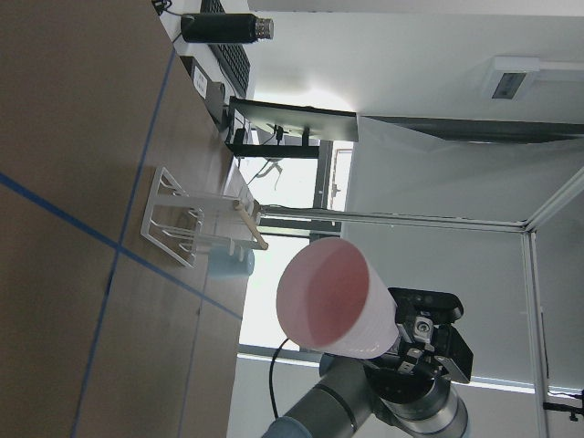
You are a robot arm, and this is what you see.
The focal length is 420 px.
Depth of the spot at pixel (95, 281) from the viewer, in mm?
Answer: 632 millimetres.
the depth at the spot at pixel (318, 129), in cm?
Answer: 123.6 centimetres.
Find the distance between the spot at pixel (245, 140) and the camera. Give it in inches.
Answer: 60.6 inches.
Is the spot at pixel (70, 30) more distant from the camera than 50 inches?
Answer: No.
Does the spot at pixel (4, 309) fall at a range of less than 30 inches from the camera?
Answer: Yes.
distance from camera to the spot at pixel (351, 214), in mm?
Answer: 1473 millimetres.
